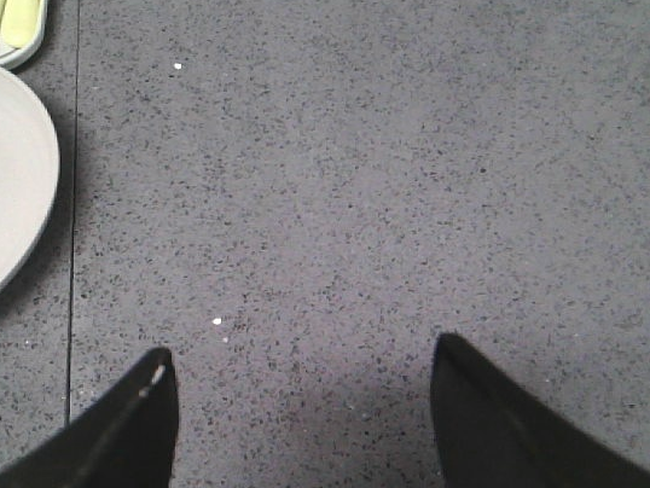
Operator: From the camera's point of view, how much farther is pixel <441, 83> than pixel <197, 356>? No need to be exact.
Robot: approx. 0.09 m
Operator: Give me the depth of pixel <390, 77>. No need to be exact.
Robot: approx. 0.38 m
Operator: Estimate the distance between the camera and pixel <326, 105>. No need to be exact.
Robot: approx. 0.37 m
Operator: From the camera, how far is pixel <581, 416>? No need to be exact.
Robot: approx. 0.29 m
Operator: camera to pixel <291, 237> distance pls
No need to be exact.
Robot: approx. 0.33 m
Operator: At what distance from the camera does pixel <638, 314> appear? No need to be exact.
Robot: approx. 0.32 m
Operator: Based on this photo, what's the distance between pixel <390, 77> and pixel <326, 105>? No need to be exact.
Robot: approx. 0.05 m
